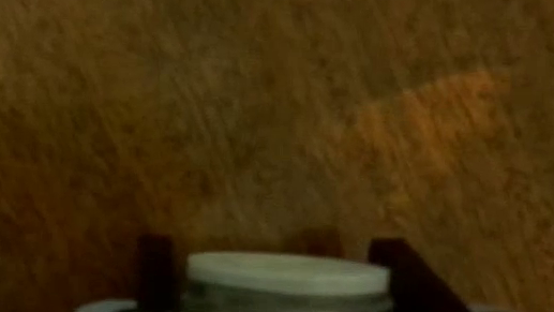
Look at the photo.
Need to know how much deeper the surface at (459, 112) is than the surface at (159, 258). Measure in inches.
1.9
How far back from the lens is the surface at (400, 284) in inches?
6.1
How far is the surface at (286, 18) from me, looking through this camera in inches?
7.1
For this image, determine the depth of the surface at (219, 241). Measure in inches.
6.9
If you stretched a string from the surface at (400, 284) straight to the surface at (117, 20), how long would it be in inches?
3.1
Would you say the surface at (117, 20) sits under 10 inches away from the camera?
Yes
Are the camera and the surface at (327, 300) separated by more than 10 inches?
No
